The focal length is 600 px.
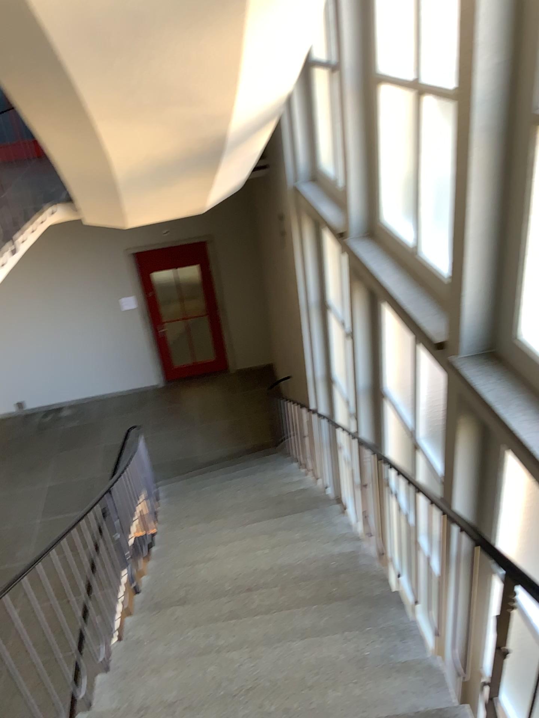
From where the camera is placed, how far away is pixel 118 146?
3.55 m

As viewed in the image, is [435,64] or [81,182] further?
[81,182]

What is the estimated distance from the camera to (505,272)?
226 cm

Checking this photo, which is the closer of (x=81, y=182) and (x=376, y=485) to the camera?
(x=376, y=485)

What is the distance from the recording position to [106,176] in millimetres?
4172

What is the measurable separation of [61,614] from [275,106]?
3.06 m

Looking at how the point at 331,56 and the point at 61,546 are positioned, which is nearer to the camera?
the point at 61,546

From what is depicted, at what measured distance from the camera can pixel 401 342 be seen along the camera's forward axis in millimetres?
4023

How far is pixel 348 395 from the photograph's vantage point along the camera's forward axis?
476 cm

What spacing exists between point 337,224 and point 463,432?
214 cm

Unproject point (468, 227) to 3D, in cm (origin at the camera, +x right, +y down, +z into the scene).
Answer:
(77, -48, 228)

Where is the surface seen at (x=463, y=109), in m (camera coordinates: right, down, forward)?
(0.69, -0.86, 2.12)

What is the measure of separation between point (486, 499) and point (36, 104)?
9.88ft

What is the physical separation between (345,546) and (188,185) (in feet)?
9.85

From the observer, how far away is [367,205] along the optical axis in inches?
150

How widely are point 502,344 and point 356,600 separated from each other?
1.76 meters

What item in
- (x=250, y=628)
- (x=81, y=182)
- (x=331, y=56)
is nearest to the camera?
(x=250, y=628)

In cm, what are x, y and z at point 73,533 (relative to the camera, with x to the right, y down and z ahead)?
(-95, 88, 288)

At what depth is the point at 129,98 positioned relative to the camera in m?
2.93

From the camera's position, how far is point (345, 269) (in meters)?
4.35

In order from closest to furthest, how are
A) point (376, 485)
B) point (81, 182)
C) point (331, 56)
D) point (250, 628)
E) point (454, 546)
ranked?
point (454, 546)
point (250, 628)
point (331, 56)
point (376, 485)
point (81, 182)

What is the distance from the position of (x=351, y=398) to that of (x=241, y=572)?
157 centimetres

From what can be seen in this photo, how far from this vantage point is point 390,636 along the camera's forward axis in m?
2.89
